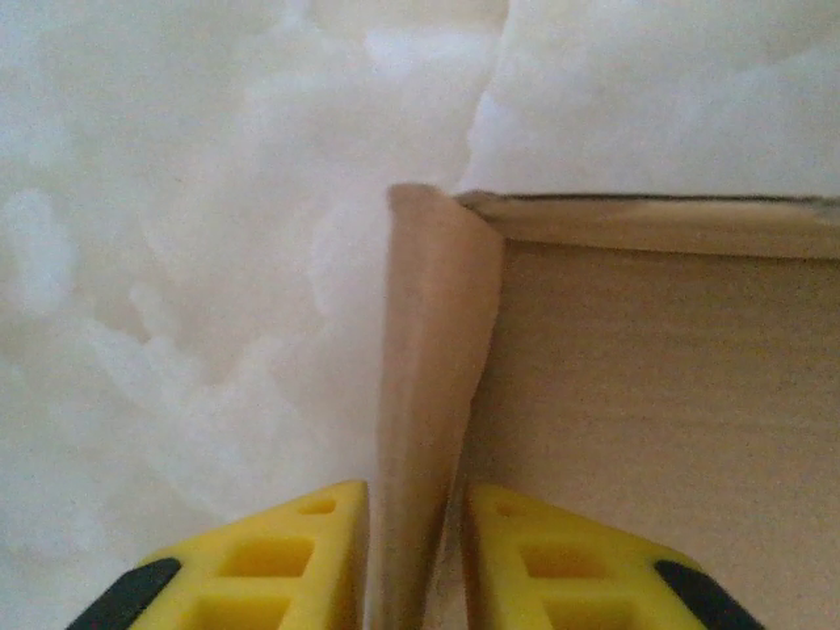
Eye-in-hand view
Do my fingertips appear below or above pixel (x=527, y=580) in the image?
above
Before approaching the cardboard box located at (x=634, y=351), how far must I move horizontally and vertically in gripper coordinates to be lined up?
right 4.2 cm, then up 2.3 cm
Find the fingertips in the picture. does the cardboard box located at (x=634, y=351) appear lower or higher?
higher
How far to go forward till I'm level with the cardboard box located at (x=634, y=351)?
1.7 cm
